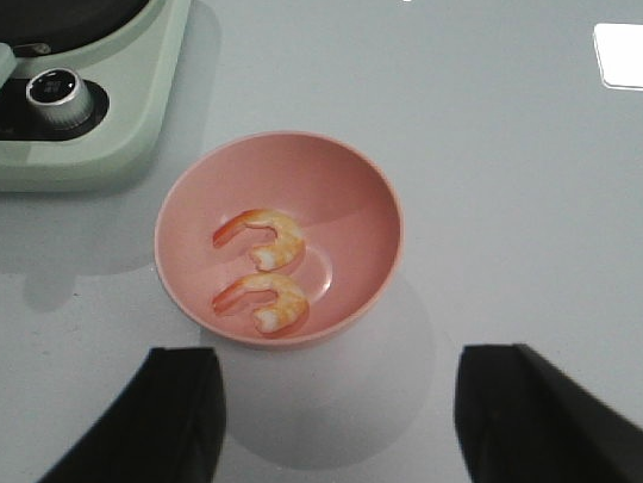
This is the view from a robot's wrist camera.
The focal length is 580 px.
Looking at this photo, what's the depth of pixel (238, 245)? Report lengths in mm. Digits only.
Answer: 368
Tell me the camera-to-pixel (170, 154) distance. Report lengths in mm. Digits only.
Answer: 423
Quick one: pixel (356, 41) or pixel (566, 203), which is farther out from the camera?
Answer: pixel (356, 41)
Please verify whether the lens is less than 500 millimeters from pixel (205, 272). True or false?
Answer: True.
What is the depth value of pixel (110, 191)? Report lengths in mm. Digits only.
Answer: 407
